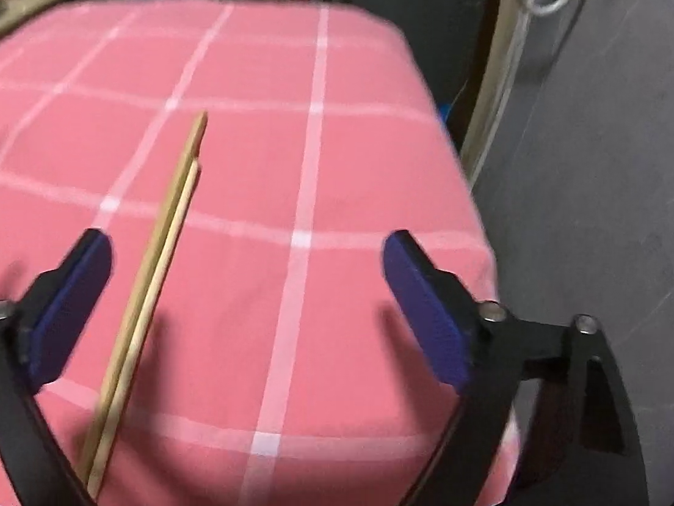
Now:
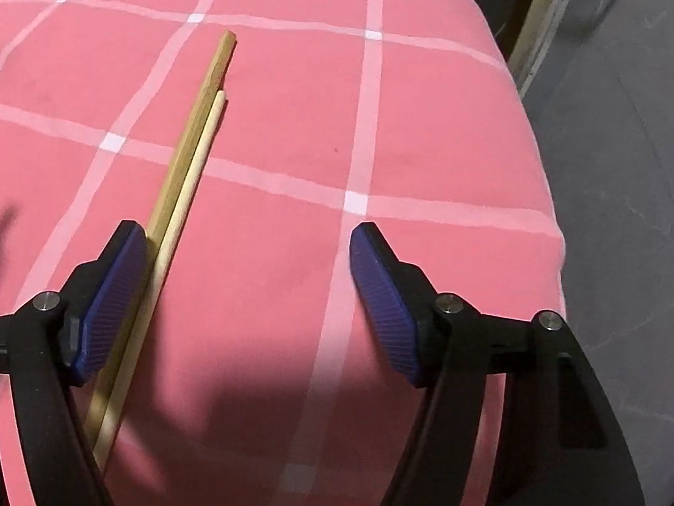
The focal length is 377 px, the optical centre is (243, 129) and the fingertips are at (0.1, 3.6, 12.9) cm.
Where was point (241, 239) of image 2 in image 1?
[211, 273]
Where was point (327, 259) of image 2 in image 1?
[278, 284]
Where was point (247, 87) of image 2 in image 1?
[216, 156]
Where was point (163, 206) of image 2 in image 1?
[152, 252]
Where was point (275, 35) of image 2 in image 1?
[237, 113]
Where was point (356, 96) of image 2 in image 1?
[301, 158]
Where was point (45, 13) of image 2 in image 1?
[45, 100]
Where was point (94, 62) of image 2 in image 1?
[91, 141]
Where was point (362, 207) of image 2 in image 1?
[307, 242]
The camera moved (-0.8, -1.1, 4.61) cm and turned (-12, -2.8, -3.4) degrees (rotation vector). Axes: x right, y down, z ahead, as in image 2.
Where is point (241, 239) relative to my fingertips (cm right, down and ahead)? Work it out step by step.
Same point in image 1: (211, 273)
Lens distortion: too large to triangulate
Depth by eye ≈ 13.2 cm
Right of the camera ≈ -0.1 cm
Down from the camera ≈ 4.0 cm
Offset = (right, down, depth) - fingertips = (-0.1, 4.0, 13.2) - (0.1, 3.6, 12.9) = (-0.2, 0.4, 0.3) cm
Would the fingertips close on that exact spot? yes
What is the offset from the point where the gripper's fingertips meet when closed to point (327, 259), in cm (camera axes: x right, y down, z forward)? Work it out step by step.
Same point in image 1: (278, 284)
Lens distortion: small
Corrected for the turn = (278, 284) rotated by (12, 2.8, 3.4) degrees = (288, 201)
Parallax in y = 201 - 259 = -58 px
Pixels from centre = 201 - 129 = 72 px
Depth = (focal length × move down - pixels from centre × move ahead) / parallax = (377 × (-1.1) - 72 × 4.61) / (-58) = (-414.7 - 331.92) / (-58) = -746.62 / (-58) = 12.9 cm
Right of the camera ≈ 3.0 cm
Down from the camera ≈ 4.7 cm
Offset = (right, down, depth) - fingertips = (3.0, 4.7, 12.9) - (0.1, 3.6, 12.9) = (2.9, 1.1, 0.0) cm
Would the fingertips close on that exact spot? maybe
